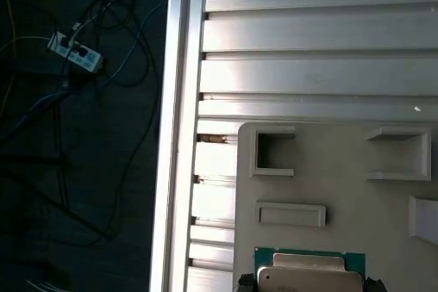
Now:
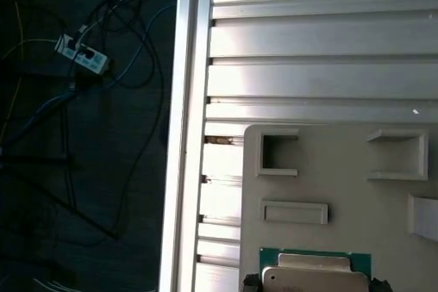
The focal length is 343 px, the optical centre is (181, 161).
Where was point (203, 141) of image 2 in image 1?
[196, 140]
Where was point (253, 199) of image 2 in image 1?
[247, 200]
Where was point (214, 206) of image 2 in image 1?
[206, 207]
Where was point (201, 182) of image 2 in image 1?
[193, 182]
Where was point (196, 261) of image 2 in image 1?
[187, 265]
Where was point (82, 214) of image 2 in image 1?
[75, 214]
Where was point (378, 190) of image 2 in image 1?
[378, 191]
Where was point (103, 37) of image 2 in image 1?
[96, 35]
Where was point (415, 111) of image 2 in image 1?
[417, 109]
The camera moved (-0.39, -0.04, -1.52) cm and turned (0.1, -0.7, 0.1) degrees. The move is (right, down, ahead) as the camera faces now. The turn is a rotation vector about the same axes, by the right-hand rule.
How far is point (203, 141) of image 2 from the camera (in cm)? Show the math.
In image 1: (196, 140)
Lens distortion: small
Without the rotation = (196, 140) rotated by (-0.1, 0.7, -0.1) degrees = (200, 141)
Parallax in x = 200 − 203 = -3 px, too small to triangulate
Depth by eye ≈ 33.9 cm
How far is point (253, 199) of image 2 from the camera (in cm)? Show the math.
In image 1: (247, 200)
Lens distortion: small
Without the rotation = (247, 200) rotated by (-0.1, 0.7, -0.1) degrees = (251, 201)
Parallax in x = 251 − 253 = -2 px, too small to triangulate
Depth by eye ≈ 31.9 cm
